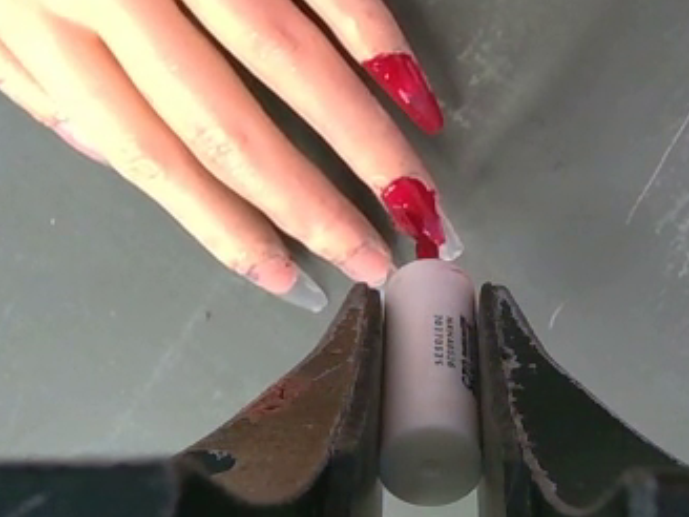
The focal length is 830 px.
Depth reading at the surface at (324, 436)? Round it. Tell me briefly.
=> Approximately 9 centimeters.
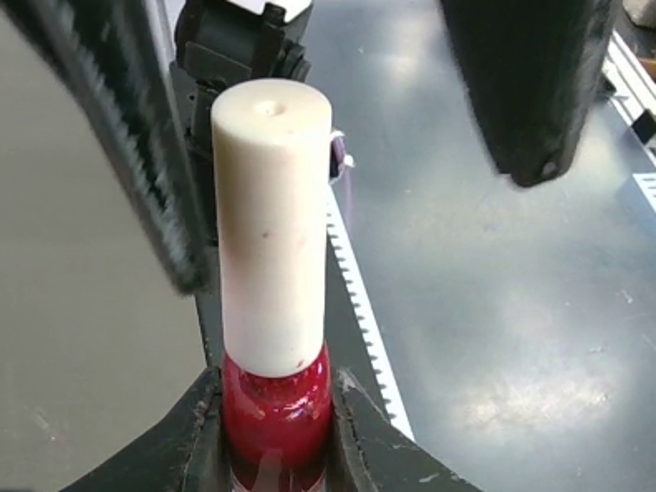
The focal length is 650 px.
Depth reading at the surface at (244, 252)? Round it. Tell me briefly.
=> Approximately 9 centimeters.
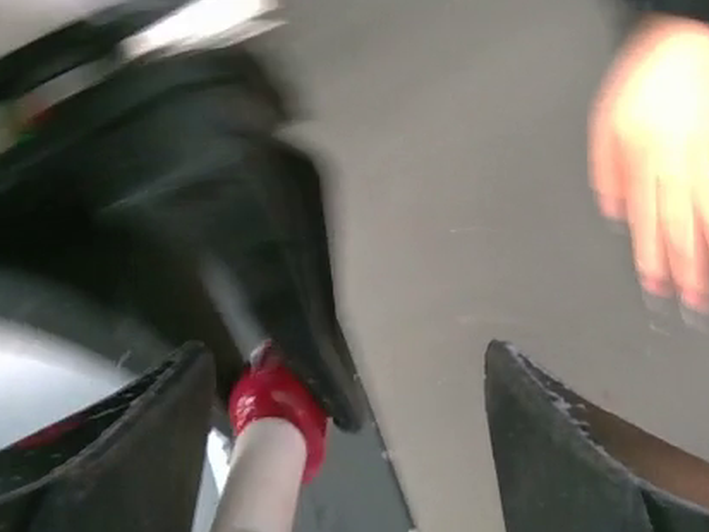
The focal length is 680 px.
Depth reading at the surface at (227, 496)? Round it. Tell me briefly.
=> Approximately 13 centimeters.
